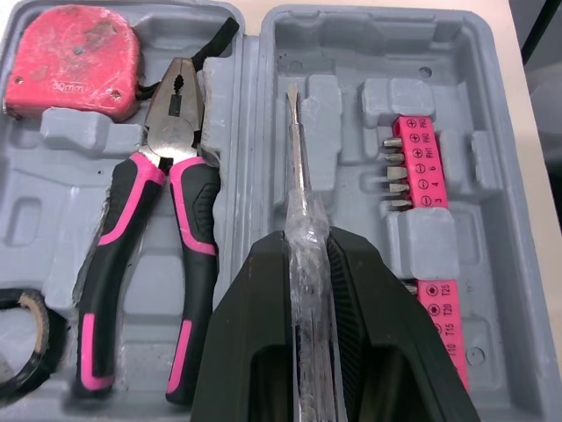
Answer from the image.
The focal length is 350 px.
**Question:** From the viewpoint of this shot, is the red tape measure at [70, 58] under 0.087 meters away?
**Answer:** No.

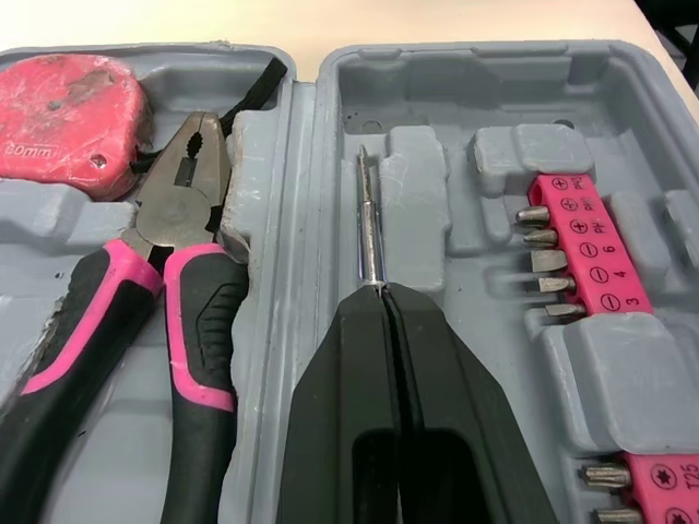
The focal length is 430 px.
**Question:** From the viewpoint of this shot, is the thin screwdriver shaft at [369, 218] under 0.3 meters away?
**Answer:** Yes.

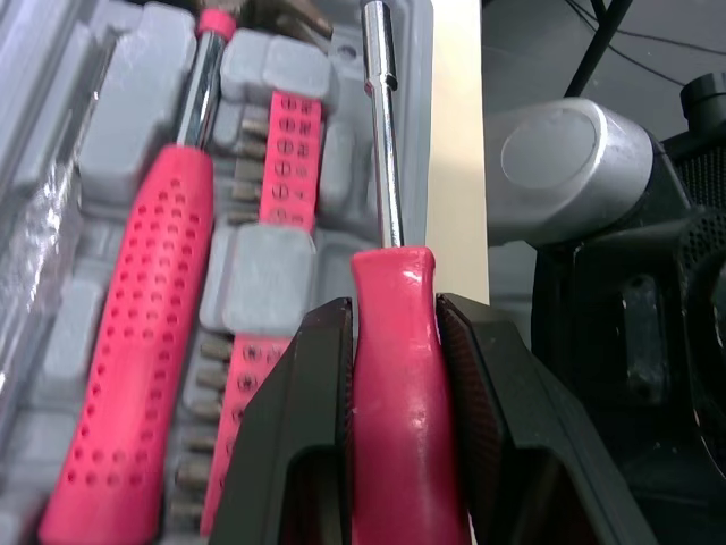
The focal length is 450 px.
**Question:** From the viewpoint of this shot, is the surface at [374, 503] under 0.04 meters away?
**Answer:** No.

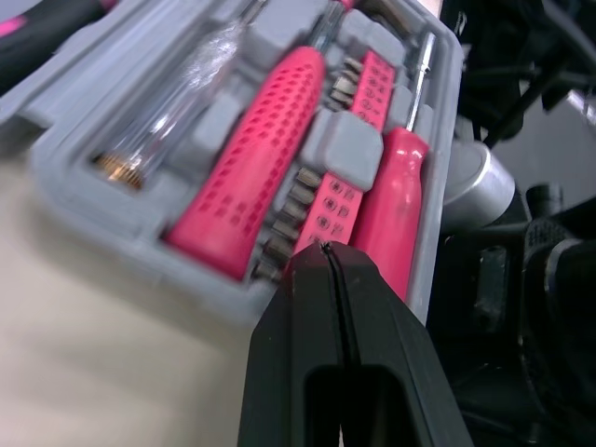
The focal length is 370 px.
**Question:** From the viewpoint of this shot, is the pink handles at [251, 177] under 0.047 meters away?
**Answer:** No.

